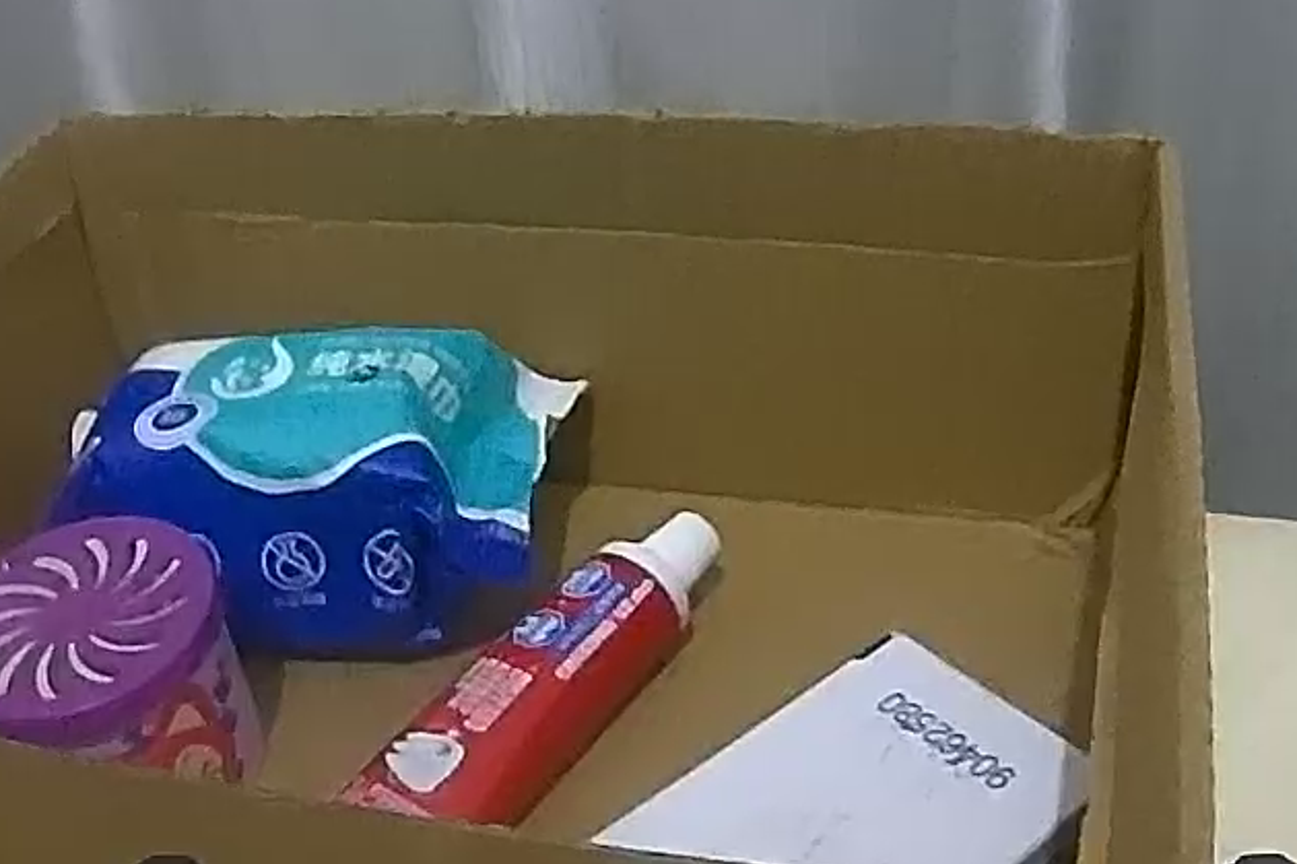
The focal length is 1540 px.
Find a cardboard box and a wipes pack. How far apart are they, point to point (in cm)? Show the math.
Cardboard box: at (910, 355), depth ≈ 40.0 cm
Wipes pack: at (359, 467), depth ≈ 35.2 cm
Offset across the image ≈ 13.7 cm
Depth offset = 40.0 − 35.2 = 4.8 cm
Total distance = √(offset across the image² + depth offset²) = √(13.7² + 4.8²) = 14.5 cm
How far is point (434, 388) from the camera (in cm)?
36.8
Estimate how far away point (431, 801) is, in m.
0.32
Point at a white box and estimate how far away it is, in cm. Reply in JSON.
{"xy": [898, 766], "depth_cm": 29.6}
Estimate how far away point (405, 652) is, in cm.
37.4
